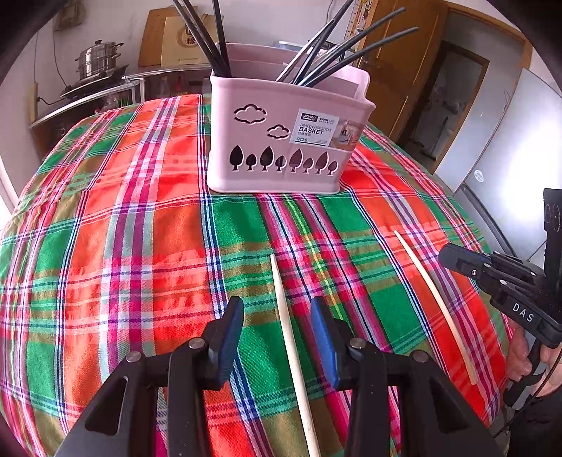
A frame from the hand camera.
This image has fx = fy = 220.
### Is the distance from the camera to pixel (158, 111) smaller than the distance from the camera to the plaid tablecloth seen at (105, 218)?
no

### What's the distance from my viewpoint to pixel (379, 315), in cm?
Close to 15.2 cm.

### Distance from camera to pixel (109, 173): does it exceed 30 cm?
no

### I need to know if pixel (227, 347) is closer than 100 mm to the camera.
yes

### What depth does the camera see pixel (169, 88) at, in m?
Close to 0.922 m.

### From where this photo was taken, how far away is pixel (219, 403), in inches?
Approximately 3.8 in.

